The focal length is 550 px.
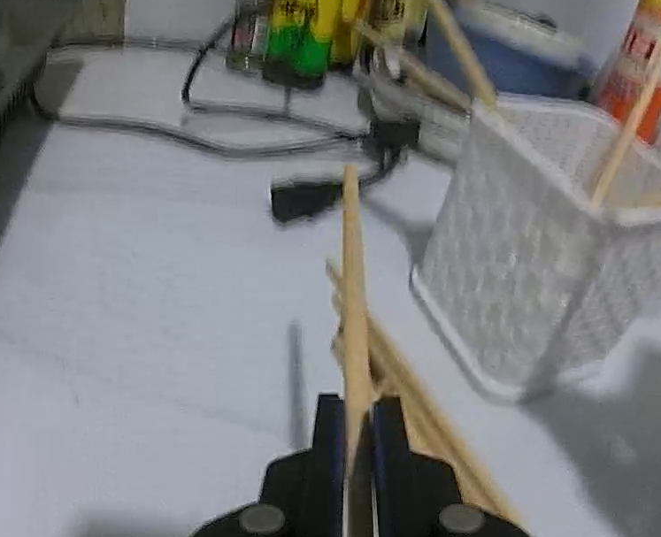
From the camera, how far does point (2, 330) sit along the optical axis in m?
0.231

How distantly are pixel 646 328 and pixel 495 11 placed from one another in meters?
0.277

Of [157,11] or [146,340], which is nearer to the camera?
[146,340]

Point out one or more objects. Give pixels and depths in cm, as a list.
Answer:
- white basket (535, 254): 21.4 cm
- wooden chopstick (354, 272): 15.4 cm

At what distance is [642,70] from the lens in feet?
0.989

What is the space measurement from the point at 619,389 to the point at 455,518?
0.820ft

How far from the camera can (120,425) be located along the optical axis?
0.210 metres

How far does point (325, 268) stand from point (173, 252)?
8.7 centimetres

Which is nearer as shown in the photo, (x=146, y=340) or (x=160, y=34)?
(x=146, y=340)

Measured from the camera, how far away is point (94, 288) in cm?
26.4

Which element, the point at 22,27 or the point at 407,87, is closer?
the point at 22,27

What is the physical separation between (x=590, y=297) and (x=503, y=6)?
0.523m

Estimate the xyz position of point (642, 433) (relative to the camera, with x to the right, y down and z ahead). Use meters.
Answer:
(0.171, 0.091, 0.253)

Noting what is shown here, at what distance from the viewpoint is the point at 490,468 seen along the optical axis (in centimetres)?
22.6

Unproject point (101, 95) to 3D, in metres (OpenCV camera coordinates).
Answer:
(-0.201, -0.150, 0.427)

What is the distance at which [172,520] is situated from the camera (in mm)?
184

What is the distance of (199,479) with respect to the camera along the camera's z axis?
0.200 m

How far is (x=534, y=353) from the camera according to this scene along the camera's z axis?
233mm
